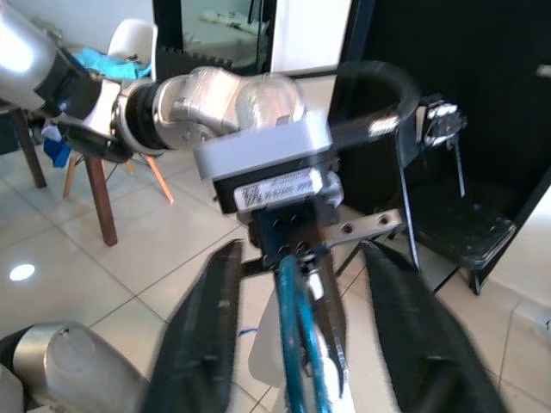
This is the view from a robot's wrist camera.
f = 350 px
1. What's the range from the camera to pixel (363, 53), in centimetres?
123.9 centimetres
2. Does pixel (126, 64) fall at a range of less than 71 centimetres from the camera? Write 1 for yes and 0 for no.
0
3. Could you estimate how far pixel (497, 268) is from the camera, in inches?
46.9 inches
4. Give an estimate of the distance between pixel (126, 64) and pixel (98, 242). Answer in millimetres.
663 millimetres
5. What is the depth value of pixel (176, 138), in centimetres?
29.2 centimetres
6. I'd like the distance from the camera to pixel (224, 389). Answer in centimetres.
7.1 centimetres
